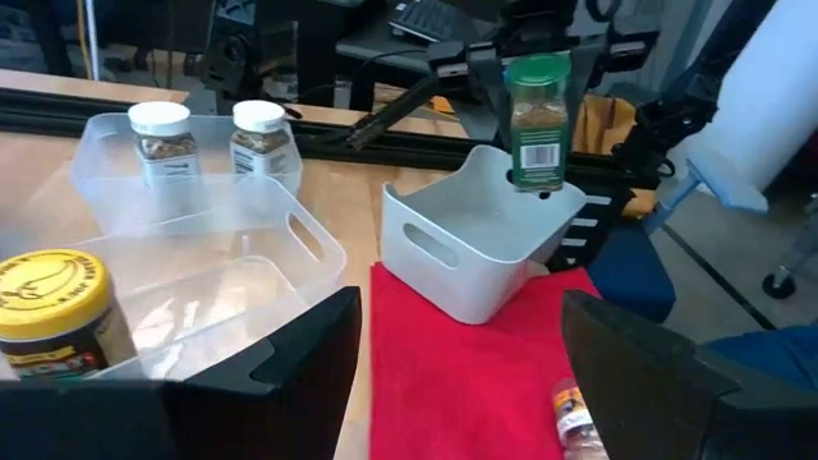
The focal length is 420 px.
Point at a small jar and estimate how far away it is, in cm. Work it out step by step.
Position in the image: (262, 145)
Endpoints: (231, 138), (293, 138)
Span in pixels = 293 - 231 = 62 px
Actual span ≈ 5.6 cm
Depth = focal length · actual span / span in pixels = 420 · 5.6 / 62 = 37.9 cm
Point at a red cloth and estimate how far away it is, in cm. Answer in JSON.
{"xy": [464, 377], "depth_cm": 31.4}
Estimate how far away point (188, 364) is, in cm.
22.9
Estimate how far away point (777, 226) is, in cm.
238.5
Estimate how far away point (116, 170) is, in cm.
41.9
